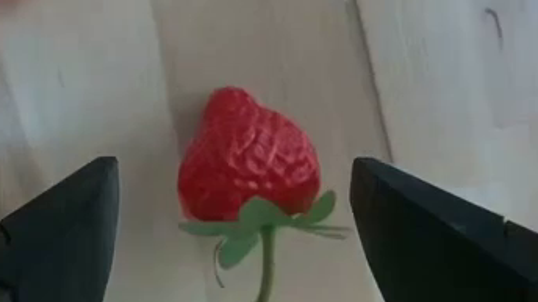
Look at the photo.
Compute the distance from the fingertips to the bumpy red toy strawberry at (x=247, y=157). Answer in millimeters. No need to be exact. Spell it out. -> Six millimetres
